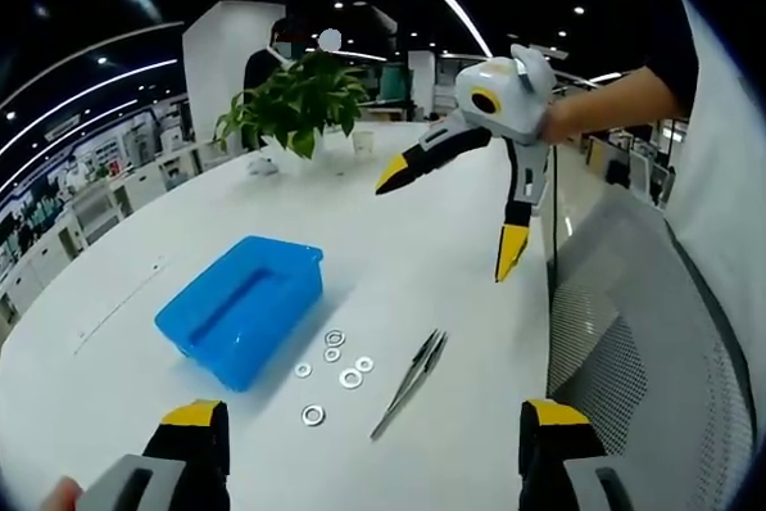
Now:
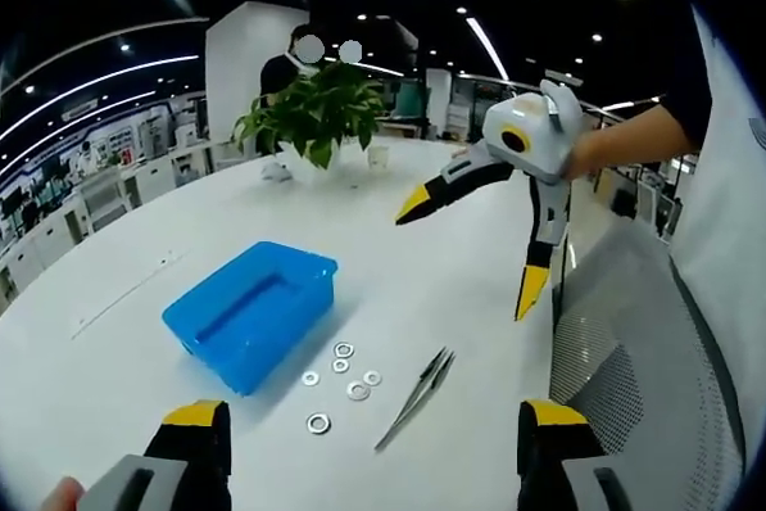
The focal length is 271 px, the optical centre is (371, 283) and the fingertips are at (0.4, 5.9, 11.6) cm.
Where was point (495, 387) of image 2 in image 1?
[490, 362]
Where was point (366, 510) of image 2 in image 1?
[365, 500]
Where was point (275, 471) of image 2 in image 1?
[273, 467]
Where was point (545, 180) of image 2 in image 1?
[522, 141]
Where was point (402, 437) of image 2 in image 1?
[398, 423]
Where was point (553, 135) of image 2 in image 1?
[524, 95]
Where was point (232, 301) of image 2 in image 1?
[222, 299]
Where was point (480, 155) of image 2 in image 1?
[456, 123]
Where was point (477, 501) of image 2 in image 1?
[478, 483]
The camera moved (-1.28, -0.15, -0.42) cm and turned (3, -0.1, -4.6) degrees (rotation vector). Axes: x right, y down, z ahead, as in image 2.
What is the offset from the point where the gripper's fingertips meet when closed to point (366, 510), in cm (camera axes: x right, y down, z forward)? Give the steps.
Same point in image 1: (365, 500)
Lens distortion: too large to triangulate
Depth by eye ≈ 14.1 cm
Right of the camera ≈ -0.4 cm
Down from the camera ≈ 15.9 cm
Offset = (right, down, depth) − fingertips = (-0.4, 15.9, 14.1) − (0.4, 5.9, 11.6) = (-0.8, 10.0, 2.5) cm
Would the fingertips close on that exact spot? no
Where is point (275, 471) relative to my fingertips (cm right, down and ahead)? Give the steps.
Same point in image 1: (273, 467)
Lens distortion: too large to triangulate
Depth by eye ≈ 16.0 cm
Right of the camera ≈ -7.3 cm
Down from the camera ≈ 14.3 cm
Offset = (right, down, depth) − fingertips = (-7.3, 14.3, 16.0) − (0.4, 5.9, 11.6) = (-7.7, 8.4, 4.4) cm
Would the fingertips close on that exact spot? no
